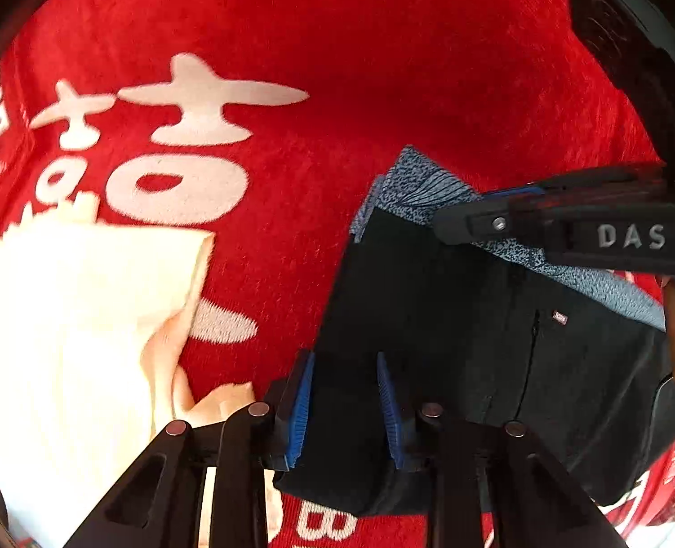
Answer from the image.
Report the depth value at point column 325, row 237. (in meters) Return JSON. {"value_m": 0.181}
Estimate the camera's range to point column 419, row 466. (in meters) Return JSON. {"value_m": 0.064}
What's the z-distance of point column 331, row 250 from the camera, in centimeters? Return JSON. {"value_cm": 17.9}
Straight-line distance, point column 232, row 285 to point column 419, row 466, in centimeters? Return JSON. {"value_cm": 14.6}
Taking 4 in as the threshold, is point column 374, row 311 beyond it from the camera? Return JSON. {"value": true}
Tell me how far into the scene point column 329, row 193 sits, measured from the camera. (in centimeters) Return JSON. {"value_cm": 18.9}
